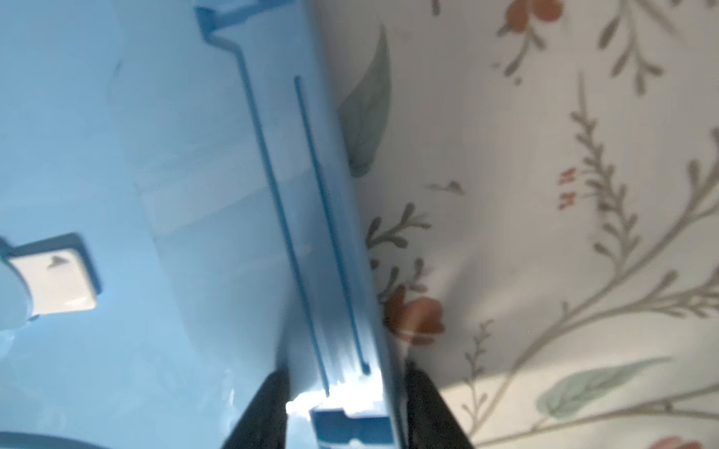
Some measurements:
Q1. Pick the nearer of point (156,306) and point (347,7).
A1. Point (347,7) is nearer the lens.

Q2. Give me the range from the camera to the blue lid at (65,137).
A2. I'd estimate 8.4 cm.

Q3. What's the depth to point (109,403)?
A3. It's 11.5 cm away.

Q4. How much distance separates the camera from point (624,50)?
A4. It's about 6.4 cm away.

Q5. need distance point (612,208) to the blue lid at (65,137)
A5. About 13.2 cm apart.

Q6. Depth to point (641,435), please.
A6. It's 9.2 cm away.

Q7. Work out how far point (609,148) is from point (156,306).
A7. I get 12.0 cm.

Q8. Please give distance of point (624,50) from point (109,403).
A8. They're about 16.8 cm apart.

